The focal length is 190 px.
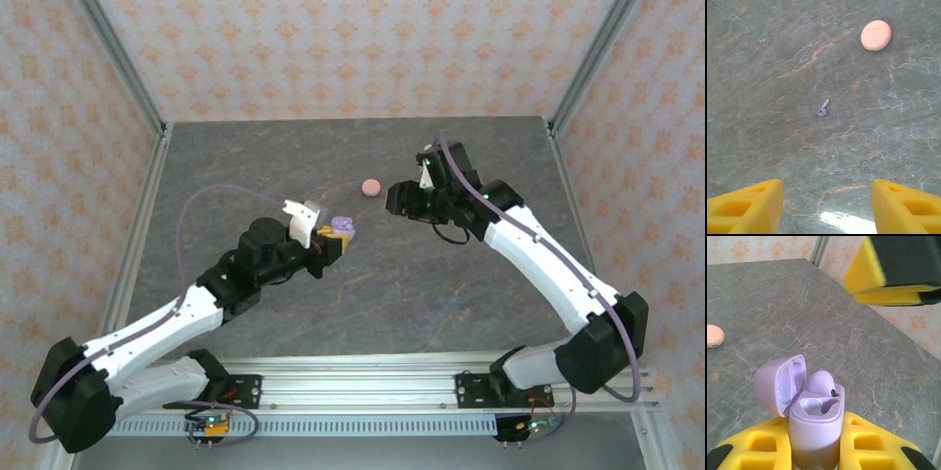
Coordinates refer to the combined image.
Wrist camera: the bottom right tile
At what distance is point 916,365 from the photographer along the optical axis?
55.2 cm

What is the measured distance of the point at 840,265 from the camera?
77.9 cm

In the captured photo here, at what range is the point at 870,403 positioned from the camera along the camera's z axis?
1.306ft

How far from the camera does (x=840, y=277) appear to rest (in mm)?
798

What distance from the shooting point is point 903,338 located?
631mm

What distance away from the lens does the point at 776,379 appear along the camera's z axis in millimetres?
68

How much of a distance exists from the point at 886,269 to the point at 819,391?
9.3 cm

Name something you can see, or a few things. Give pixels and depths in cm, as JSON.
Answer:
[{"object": "open lilac case", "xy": [816, 428], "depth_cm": 6.3}]

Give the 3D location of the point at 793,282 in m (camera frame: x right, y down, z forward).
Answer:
(-0.099, -0.226, 0.615)

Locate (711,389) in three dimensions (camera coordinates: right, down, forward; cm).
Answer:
(-18.0, 5.9, 29.4)

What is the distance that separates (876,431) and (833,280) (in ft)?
2.406

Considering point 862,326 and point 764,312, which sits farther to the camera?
point 862,326

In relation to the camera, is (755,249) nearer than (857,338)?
No

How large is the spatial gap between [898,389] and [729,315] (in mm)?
424

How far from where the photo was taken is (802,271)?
2.278 ft

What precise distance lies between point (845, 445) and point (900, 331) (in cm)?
65.0

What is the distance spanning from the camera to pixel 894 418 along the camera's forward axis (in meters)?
0.395

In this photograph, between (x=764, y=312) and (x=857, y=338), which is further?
(x=857, y=338)
